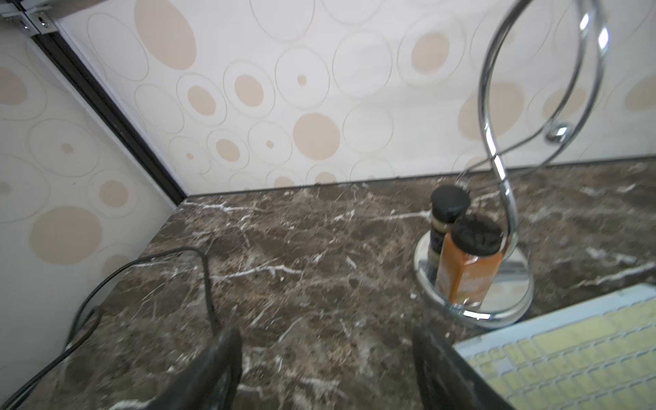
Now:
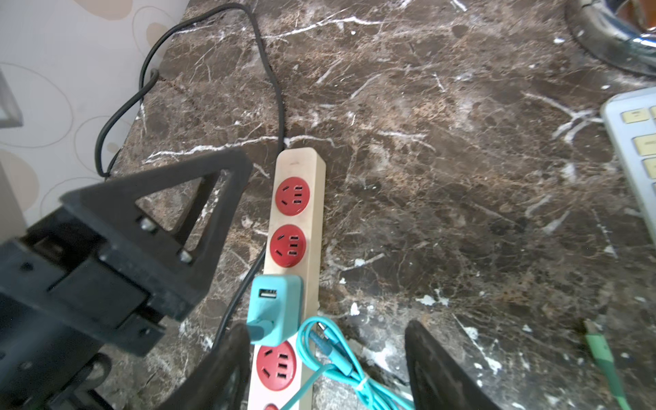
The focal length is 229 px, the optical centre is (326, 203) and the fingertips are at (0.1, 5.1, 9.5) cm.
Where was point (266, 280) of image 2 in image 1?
out of view
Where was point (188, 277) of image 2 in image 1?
out of view
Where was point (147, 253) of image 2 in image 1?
out of view
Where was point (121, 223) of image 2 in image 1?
out of view
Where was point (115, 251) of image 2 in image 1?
out of view
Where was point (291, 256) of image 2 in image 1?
out of view
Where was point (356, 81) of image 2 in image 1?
[283, 323]
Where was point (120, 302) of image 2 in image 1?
out of view
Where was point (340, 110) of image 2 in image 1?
[269, 354]
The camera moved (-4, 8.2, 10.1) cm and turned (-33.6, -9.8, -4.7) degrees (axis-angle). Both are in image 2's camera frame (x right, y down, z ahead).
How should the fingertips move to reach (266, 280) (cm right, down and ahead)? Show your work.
In image 1: out of view, so can't triangulate
Depth: about 15.5 cm
Right of the camera: about -4.1 cm
Down from the camera: about 4.8 cm
From the fingertips = (right, down, depth) - fingertips = (-4.1, 4.8, 15.5) - (0.1, 5.1, 9.5) = (-4.2, -0.3, 6.0) cm
Between the fingers? no
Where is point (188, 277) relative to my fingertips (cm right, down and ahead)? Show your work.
In image 1: out of view, so can't triangulate
Depth: about 11.0 cm
Right of the camera: about -6.7 cm
Down from the camera: about 3.3 cm
From the fingertips = (right, down, depth) - fingertips = (-6.7, 3.3, 11.0) - (0.1, 5.1, 9.5) = (-6.8, -1.8, 1.5) cm
Between the fingers? no
